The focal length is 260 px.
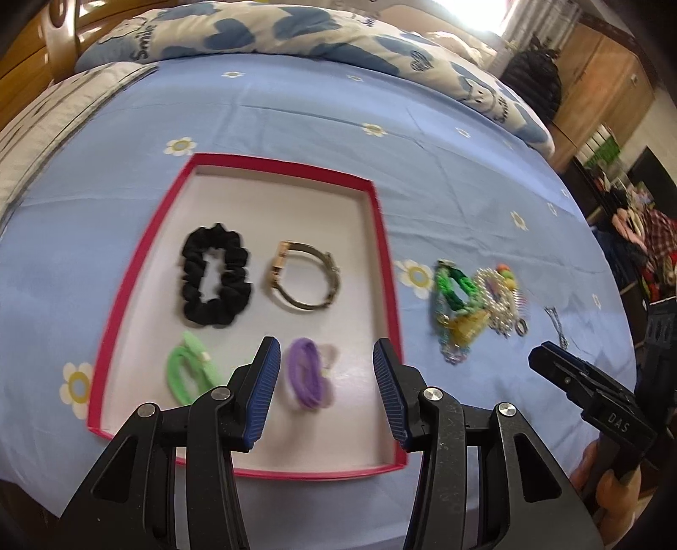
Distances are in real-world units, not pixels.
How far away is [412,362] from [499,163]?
2.034ft

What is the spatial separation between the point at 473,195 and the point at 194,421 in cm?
47.5

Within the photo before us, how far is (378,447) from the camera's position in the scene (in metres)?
0.163

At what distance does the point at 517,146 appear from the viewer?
0.713 meters

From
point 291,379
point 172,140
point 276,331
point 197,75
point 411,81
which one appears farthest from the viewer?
point 411,81

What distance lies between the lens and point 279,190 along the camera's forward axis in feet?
0.902

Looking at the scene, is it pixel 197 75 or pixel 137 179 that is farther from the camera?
pixel 197 75

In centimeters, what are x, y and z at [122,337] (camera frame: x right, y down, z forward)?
(-15.4, 4.4, 15.0)

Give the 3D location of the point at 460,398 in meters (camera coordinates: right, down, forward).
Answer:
(0.122, 0.109, 0.199)

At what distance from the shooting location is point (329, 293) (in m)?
0.220

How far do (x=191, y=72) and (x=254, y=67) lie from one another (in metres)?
0.158

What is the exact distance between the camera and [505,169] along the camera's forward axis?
52.8 cm

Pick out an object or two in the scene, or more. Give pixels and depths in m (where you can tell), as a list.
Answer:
- green tie [188,372]
- scrunchie [216,275]: 0.205 m
- watch [307,277]: 0.227 m
- purple tie [307,379]
- tray [379,237]: 0.248 m

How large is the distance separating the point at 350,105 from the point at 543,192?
2.087 feet

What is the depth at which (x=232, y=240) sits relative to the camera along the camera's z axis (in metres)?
0.203

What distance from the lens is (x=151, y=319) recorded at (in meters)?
0.170

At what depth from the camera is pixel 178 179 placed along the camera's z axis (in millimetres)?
222

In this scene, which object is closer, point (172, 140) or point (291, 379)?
point (291, 379)
